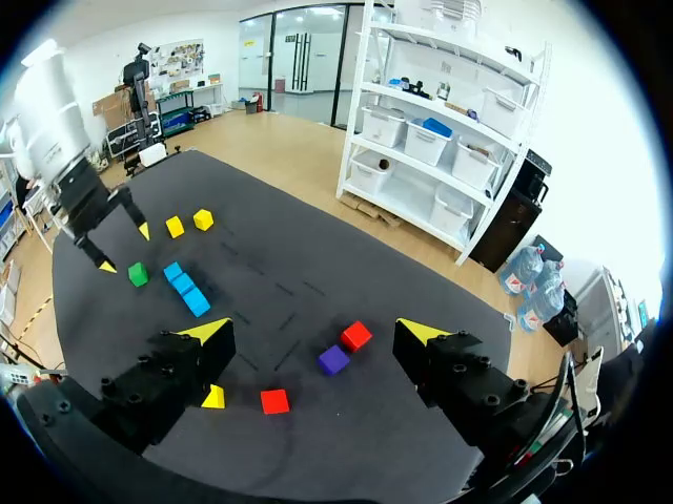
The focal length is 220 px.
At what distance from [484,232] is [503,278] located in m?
0.419

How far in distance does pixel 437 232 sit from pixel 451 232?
108mm

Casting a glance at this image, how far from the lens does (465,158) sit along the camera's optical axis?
1045 mm

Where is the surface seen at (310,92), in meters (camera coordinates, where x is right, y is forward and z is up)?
(-0.186, 2.930, 2.415)

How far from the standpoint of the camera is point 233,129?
267.9cm

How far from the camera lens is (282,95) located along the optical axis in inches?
124.80

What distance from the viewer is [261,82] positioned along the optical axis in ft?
10.024

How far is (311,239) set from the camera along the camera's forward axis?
0.447 meters

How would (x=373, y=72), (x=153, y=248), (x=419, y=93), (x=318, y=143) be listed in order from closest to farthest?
(x=153, y=248)
(x=419, y=93)
(x=373, y=72)
(x=318, y=143)

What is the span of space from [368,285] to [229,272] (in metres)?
0.247

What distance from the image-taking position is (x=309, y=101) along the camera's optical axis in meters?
3.040

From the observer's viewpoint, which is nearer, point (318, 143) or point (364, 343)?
point (364, 343)

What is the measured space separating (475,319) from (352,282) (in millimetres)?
262

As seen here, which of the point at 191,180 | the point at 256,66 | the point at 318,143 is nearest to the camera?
the point at 191,180

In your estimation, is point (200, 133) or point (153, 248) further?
point (200, 133)

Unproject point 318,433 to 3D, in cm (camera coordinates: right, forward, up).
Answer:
(-0.6, 20.9, -24.3)

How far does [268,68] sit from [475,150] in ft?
11.524

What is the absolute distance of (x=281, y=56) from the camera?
2.614m

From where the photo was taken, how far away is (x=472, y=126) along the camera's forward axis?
89.6 centimetres

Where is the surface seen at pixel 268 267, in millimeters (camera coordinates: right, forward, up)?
(-96, 388, -40)

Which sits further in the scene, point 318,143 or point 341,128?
point 341,128

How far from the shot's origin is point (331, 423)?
220 mm

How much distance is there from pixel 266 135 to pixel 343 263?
8.836 ft
